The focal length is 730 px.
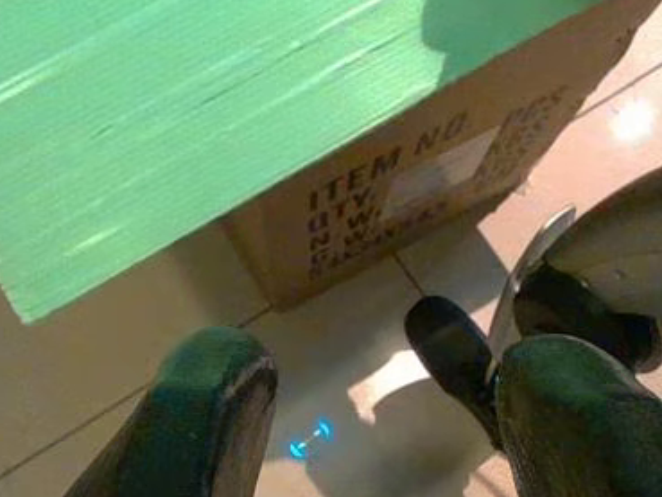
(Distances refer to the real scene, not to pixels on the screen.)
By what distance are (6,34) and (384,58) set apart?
12.3 cm

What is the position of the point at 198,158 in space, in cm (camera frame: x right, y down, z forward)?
(-4.1, -2.7, 22.7)

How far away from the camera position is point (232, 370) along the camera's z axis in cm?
8.5

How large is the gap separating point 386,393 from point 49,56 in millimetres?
532

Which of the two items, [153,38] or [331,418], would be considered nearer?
[153,38]

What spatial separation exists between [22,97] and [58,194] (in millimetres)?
36

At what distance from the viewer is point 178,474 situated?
65 mm

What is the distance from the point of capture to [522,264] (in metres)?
0.452

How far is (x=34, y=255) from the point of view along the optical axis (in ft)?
0.713

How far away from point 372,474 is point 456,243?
249 mm

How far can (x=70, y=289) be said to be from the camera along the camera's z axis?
0.215 meters

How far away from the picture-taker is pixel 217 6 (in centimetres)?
24.4

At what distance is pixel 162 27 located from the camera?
24.0 centimetres

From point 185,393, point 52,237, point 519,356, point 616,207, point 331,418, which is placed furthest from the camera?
point 331,418

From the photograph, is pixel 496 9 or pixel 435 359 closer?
pixel 496 9

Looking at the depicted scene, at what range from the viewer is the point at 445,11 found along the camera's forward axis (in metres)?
0.246

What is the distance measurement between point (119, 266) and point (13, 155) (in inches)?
1.98

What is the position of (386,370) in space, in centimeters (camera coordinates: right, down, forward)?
(5.5, 12.1, 71.2)

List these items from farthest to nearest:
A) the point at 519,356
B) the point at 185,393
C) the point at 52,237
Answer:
the point at 52,237, the point at 519,356, the point at 185,393

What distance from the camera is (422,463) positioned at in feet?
2.260

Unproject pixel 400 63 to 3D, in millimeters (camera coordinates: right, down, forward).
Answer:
(23, -59, 239)

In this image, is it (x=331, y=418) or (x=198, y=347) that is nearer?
(x=198, y=347)

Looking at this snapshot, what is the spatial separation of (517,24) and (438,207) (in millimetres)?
423
